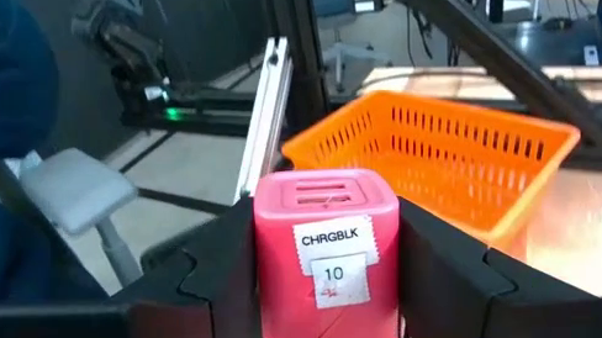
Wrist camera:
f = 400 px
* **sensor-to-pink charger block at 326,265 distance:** 3 inches
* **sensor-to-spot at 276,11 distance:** 13 inches
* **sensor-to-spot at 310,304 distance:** 4 inches
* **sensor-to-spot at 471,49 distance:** 11 inches
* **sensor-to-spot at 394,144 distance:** 13 inches
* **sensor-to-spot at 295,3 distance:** 12 inches
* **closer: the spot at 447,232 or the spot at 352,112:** the spot at 447,232
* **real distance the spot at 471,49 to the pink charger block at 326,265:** 10 inches
